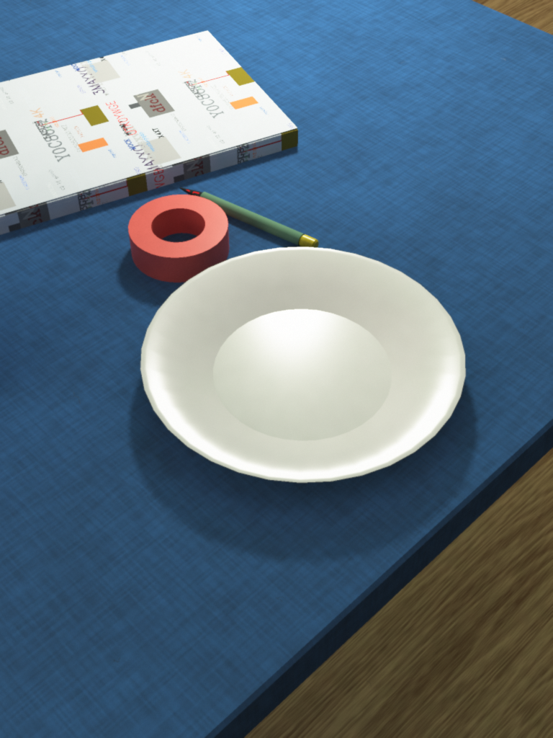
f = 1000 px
[request] How wide should I open the fingers to get around the plate at <302, 365>?
[reply] about 6.5 inches
[request] Check whether the roll of tape at <176, 221> measures more than 4 inches from side to side. Write 1 for yes and 0 for no.
[reply] 0
[request] i need the depth for the plate at <302, 365>
[reply] about 21.0 inches
